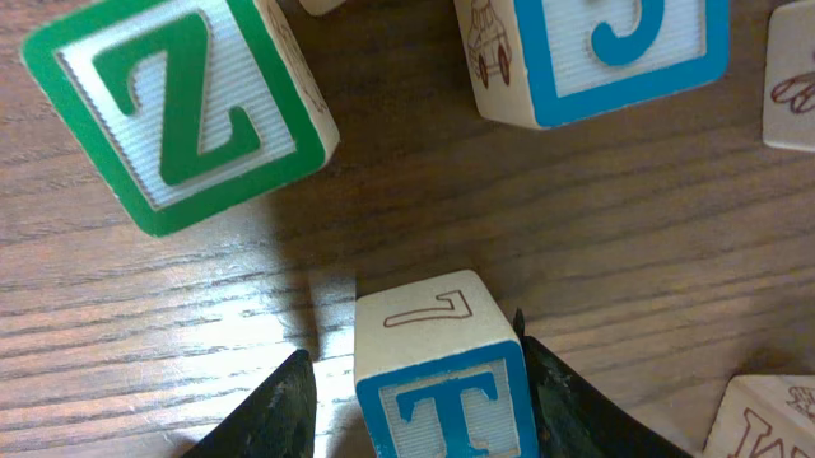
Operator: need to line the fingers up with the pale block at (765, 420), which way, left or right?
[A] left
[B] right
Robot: [B]
